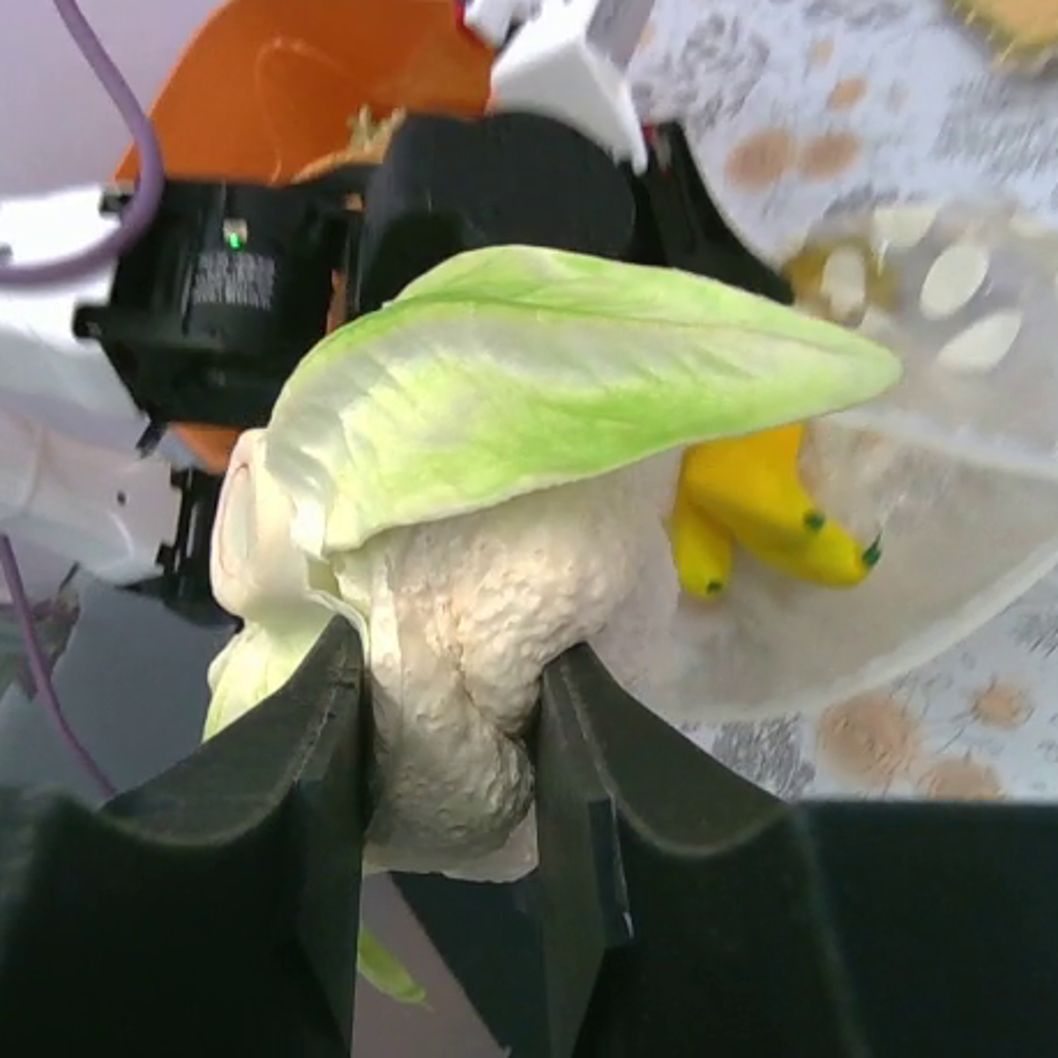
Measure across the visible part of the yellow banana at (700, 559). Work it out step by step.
Actual size ~ 3.6 cm
Edge pixels: (700, 515), (700, 598)
Size in the image = 598 - 515 = 83 px
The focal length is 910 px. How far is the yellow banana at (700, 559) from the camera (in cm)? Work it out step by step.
Distance = focal length * actual size / size in the image = 910 * 3.6 / 83 = 39.5 cm
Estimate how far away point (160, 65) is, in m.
0.699
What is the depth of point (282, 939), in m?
0.062
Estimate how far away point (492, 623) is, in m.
0.113
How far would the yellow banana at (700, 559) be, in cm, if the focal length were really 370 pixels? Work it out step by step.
Distance = focal length * actual size / size in the image = 370 * 3.6 / 83 = 16.0 cm
